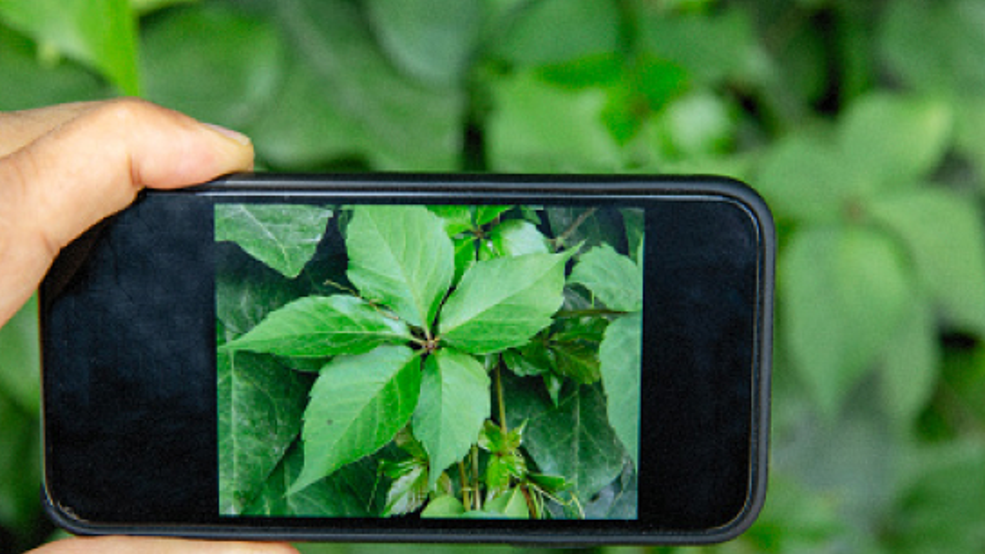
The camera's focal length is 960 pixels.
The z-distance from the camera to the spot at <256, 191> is 0.188 m.
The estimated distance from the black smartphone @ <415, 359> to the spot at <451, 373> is 0.008 m.
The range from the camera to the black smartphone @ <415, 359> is 0.185 m.
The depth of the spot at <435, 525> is 0.193 m.
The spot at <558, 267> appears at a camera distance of 0.186 m.
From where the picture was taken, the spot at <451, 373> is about 0.186 m away.
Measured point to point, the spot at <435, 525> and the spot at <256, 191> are 0.075 m apart.
